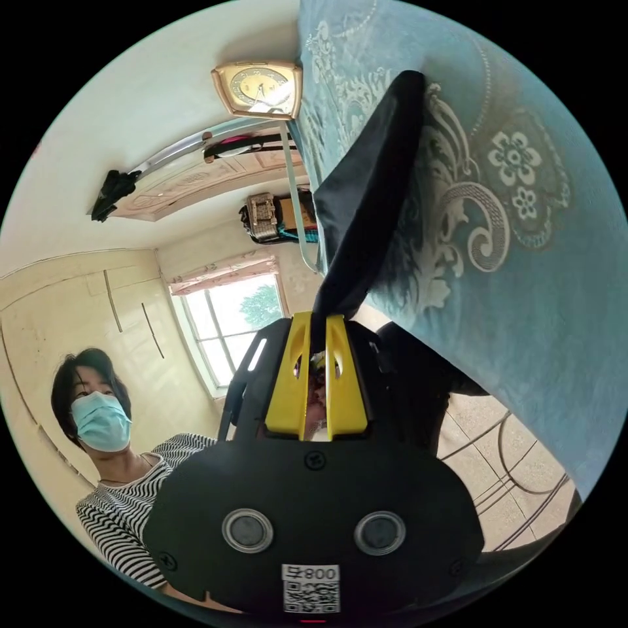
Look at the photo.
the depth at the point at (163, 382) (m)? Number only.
2.9
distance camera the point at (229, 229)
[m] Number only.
3.0
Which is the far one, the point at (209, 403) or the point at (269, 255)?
point at (209, 403)
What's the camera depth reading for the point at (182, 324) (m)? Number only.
3.7
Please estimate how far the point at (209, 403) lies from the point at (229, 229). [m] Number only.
4.4
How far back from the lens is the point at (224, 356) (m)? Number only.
4.4
